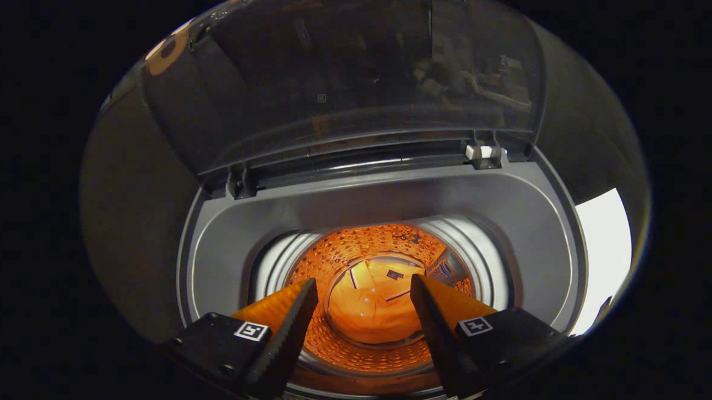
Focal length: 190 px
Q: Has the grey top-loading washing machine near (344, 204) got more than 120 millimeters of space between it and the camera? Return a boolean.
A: True
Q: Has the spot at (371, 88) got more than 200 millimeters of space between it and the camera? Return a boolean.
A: False
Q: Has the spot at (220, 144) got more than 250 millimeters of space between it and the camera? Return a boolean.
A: False
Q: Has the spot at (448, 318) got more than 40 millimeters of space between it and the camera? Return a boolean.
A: True
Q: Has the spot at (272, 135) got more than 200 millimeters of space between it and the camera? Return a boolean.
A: False
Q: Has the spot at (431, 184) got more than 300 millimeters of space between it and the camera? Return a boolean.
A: False
